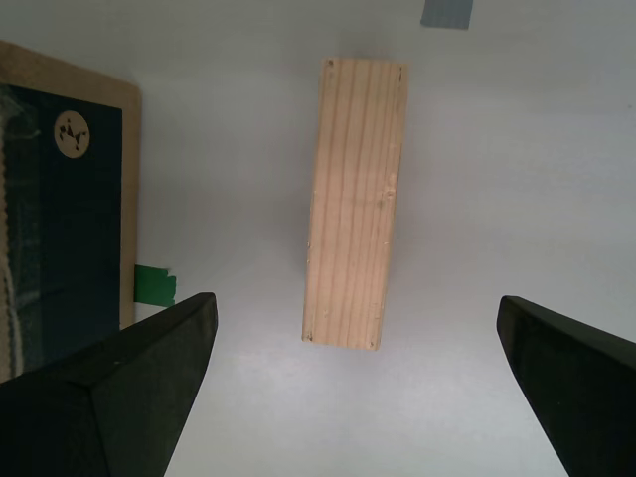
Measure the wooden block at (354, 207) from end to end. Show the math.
Actual size ≈ 12.2 cm
Edges: (343, 346), (366, 60)
Size in pixels = √((366 − 343)² + (346 − 60)²) = 287 px
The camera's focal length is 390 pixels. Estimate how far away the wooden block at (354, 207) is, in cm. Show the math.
Depth = focal length × actual size / size in pixels = 390 × 12.2 / 287 = 16.6 cm
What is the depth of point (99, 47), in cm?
22.6
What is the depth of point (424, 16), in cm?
20.6
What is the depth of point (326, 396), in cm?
25.4
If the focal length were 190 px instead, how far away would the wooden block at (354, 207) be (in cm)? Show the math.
Depth = focal length × actual size / size in pixels = 190 × 12.2 / 287 = 8.1 cm
